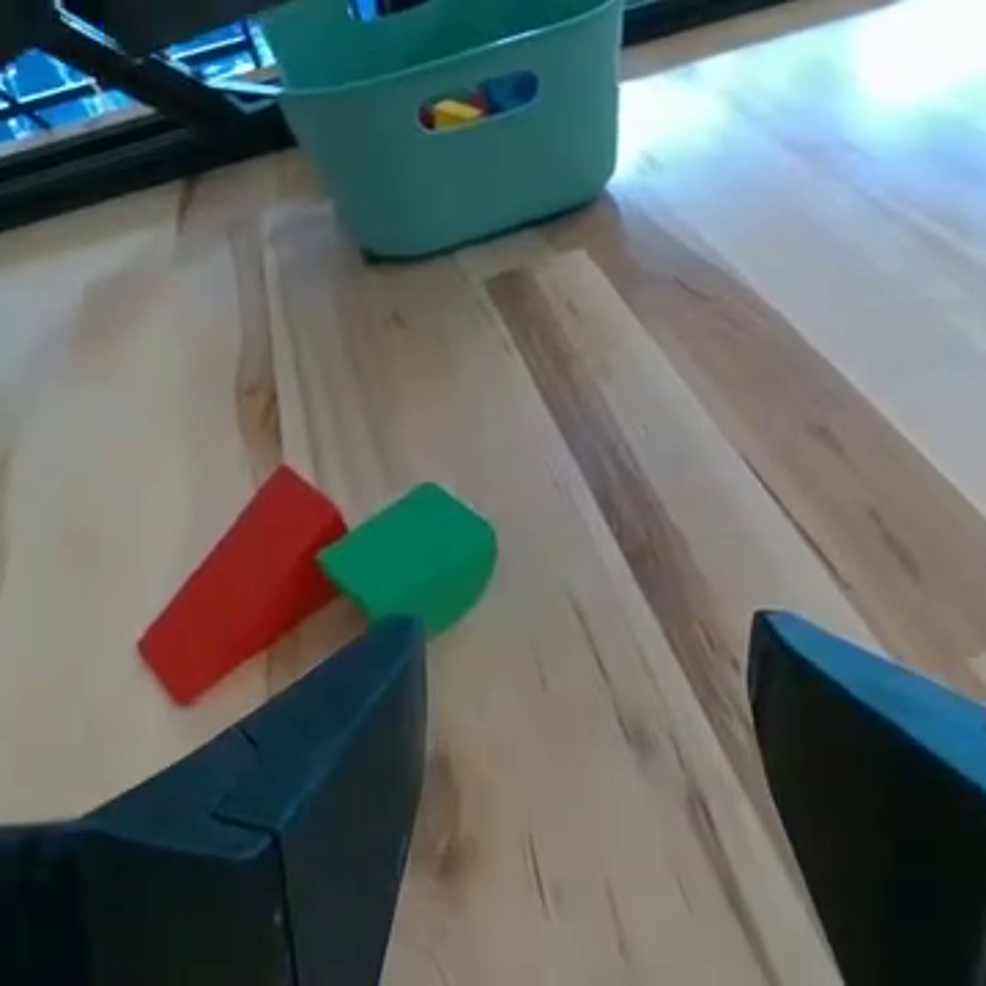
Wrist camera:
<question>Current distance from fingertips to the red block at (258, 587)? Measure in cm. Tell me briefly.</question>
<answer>14.9 cm from the fingertips.</answer>
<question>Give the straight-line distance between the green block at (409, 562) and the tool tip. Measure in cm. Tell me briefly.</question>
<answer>Estimated at 12.1 cm.</answer>
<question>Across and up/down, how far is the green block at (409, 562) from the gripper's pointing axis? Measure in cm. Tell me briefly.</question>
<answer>Shift 3.8 cm left and 3.9 cm down.</answer>
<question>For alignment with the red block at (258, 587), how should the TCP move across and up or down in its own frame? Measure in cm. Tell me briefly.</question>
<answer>Go 7.9 cm left and 5.0 cm down.</answer>
